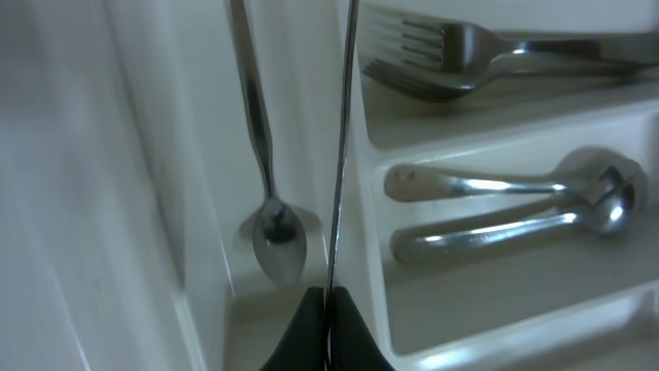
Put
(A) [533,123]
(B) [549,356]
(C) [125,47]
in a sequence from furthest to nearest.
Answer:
(B) [549,356]
(A) [533,123]
(C) [125,47]

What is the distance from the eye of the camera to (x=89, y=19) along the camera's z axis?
14.8 cm

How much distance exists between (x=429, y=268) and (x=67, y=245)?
20.0 centimetres

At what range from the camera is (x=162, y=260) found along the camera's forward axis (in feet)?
0.574

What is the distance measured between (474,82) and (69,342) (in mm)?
256

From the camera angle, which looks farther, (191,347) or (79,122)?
(191,347)

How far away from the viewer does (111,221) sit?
0.546 ft

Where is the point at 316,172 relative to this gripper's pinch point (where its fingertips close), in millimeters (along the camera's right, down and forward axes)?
(-7, -41, 86)

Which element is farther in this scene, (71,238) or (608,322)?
(608,322)

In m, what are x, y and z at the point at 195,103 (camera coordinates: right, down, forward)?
(-0.065, -0.040, 0.161)

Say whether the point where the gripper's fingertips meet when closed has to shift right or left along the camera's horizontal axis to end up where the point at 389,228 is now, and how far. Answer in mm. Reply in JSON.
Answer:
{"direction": "right", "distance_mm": 36}

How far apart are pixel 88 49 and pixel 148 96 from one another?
0.031 m

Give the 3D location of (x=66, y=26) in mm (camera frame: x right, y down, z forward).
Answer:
(-118, -71, 147)

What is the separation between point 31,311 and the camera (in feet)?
0.542

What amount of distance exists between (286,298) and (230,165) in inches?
3.20

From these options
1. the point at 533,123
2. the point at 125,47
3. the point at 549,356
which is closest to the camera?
the point at 125,47

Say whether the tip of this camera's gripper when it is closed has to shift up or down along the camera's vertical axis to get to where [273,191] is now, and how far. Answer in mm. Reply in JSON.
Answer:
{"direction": "up", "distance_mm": 31}

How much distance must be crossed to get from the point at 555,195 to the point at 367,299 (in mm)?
147

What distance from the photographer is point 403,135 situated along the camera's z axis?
6.25 inches

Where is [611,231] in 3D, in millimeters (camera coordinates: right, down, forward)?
(191, 31, 225)

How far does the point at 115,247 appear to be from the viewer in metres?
0.169

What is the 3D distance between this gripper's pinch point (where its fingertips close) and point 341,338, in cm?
3.1

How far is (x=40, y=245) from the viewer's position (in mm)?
161

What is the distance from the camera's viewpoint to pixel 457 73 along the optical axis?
179mm

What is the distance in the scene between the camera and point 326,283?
19.5 cm

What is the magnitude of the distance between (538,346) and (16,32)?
0.355m
